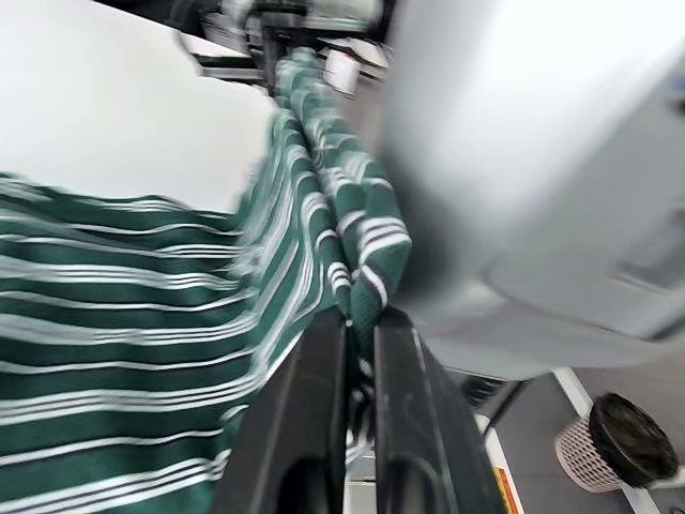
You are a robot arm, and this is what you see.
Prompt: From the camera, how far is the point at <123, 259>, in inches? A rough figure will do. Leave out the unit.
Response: 8

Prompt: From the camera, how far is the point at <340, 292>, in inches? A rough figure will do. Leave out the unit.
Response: 3

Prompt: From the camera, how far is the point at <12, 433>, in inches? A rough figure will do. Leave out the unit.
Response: 5

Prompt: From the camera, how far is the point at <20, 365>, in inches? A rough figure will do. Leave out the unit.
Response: 6

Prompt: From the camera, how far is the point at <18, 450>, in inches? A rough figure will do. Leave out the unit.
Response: 5

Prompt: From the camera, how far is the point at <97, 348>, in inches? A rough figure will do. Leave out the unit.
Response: 6

